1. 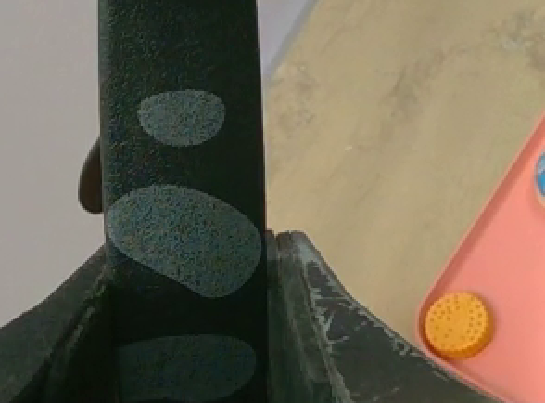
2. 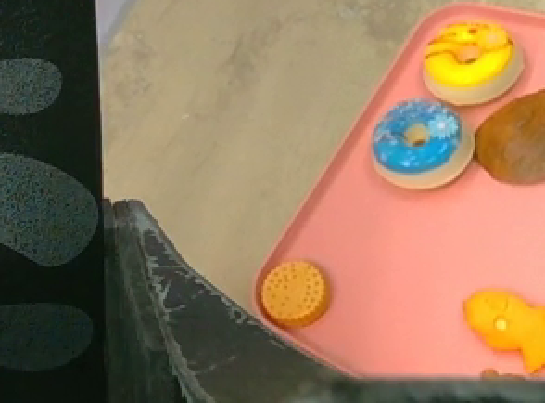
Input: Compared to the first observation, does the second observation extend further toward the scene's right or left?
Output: right
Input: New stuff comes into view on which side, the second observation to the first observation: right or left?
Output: left
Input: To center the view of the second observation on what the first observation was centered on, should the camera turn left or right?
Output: left
